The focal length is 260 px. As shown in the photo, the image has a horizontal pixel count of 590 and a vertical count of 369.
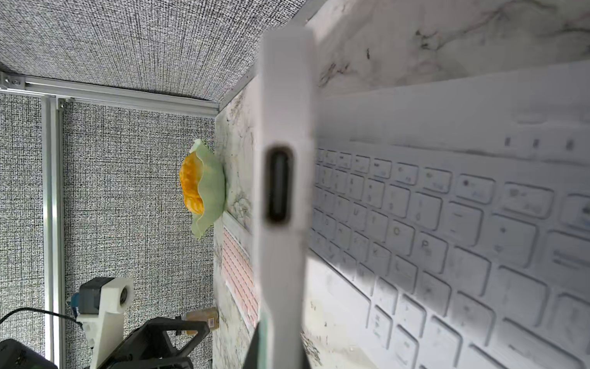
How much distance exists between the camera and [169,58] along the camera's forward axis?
503 millimetres

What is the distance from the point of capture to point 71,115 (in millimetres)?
632

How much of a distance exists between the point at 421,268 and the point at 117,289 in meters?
0.303

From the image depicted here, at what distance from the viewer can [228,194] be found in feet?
1.904

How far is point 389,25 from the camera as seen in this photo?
0.182 metres

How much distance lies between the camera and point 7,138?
0.571 metres

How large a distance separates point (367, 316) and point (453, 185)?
0.092m

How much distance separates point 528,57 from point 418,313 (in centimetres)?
11.6

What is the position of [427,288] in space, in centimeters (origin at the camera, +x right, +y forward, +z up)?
(6.3, 12.9, -4.7)

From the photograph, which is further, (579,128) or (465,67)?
(465,67)

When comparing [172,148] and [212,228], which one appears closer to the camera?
[172,148]

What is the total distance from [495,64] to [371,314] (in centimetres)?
13.8

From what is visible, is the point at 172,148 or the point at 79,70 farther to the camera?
the point at 172,148

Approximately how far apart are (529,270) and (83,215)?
85.2 centimetres

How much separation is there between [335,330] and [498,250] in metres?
0.166

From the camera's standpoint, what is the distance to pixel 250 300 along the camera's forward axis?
1.396 ft

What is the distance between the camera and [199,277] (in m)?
0.799

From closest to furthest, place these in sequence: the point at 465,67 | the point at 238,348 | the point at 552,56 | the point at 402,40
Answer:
the point at 552,56 < the point at 465,67 < the point at 402,40 < the point at 238,348

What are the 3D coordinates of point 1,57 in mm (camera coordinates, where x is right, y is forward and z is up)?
(-572, 472, 230)

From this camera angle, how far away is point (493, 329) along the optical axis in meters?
0.104

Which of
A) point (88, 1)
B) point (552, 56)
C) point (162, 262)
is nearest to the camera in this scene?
point (552, 56)

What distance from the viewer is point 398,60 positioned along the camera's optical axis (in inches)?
6.92

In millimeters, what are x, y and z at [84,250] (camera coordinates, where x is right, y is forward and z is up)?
(-563, 654, -165)
